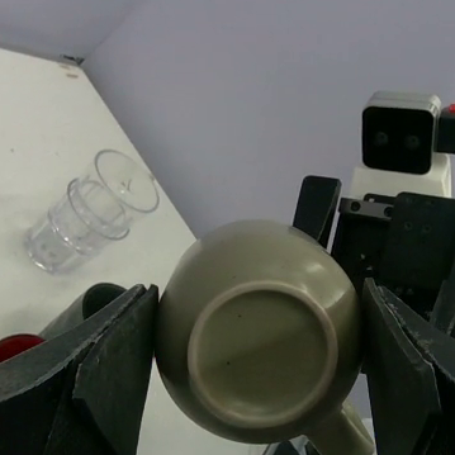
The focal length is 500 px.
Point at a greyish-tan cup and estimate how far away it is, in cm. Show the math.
Position in the image: (257, 331)
Endpoints: (245, 220), (269, 442)
Size in the image = sqrt((269 - 245)^2 + (442 - 220)^2) = 223 px
Actual size ≈ 6.2 cm
Distance from the camera = focal length * actual size / size in the image = 500 * 6.2 / 223 = 13.9 cm
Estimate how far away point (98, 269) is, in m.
0.62
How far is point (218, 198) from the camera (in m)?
0.91
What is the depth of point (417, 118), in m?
0.27
